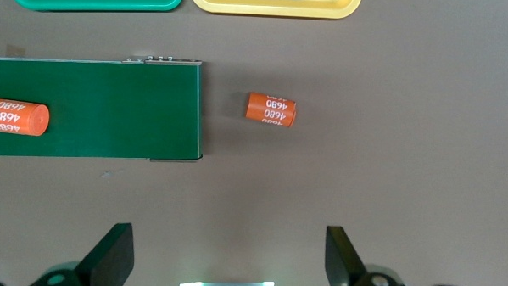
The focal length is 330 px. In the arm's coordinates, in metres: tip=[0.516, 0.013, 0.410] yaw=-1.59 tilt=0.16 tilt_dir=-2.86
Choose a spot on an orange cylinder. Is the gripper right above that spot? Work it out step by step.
Orange cylinder: at (6, 116)
Going straight down, the gripper lands at: (233, 85)
Error right in the picture ≈ -0.319 m
Error up in the picture ≈ -0.020 m
Picture right, in the arm's axes = (cos(yaw), sin(yaw)) = (cos(-1.59), sin(-1.59)) = (-0.019, -1.000)
Picture up, in the arm's axes = (-sin(yaw), cos(yaw)) = (1.000, -0.019)
Move = error right × picture right + error up × picture up = -0.319 × (-0.019, -1.000) + (-0.020) × (1.000, -0.019) = (-0.014, 0.319) m
Target = tip + move = (0.516, 0.013) + (-0.014, 0.319) = (0.502, 0.332) m
Distance to move = √((-0.014)² + 0.319²) = 0.319 m
Lined up (within 0.02 m)? 0.319 ≥ 0.02, so no
